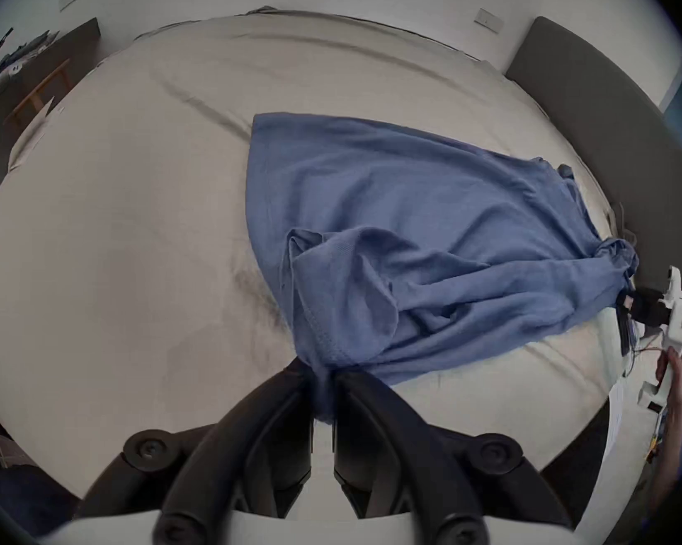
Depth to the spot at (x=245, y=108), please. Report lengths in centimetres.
25.2
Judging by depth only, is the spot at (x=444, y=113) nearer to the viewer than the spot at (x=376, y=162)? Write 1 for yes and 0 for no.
0
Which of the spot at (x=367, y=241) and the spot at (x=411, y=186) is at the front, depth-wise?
spot at (x=367, y=241)
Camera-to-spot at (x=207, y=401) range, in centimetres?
14.4
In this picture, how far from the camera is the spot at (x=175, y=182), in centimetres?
19.7
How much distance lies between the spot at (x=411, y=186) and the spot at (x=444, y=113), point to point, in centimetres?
25.5
